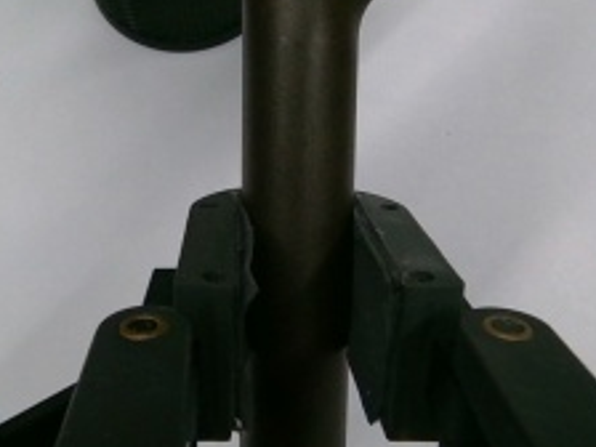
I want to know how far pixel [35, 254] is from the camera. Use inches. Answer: 8.5 in
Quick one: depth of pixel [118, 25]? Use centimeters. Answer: 23.9 cm
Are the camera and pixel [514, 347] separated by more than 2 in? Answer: Yes
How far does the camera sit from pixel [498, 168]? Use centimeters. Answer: 23.2 cm
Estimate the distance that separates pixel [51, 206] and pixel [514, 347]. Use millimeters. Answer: 196 mm
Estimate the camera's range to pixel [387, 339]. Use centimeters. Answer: 8.2 cm
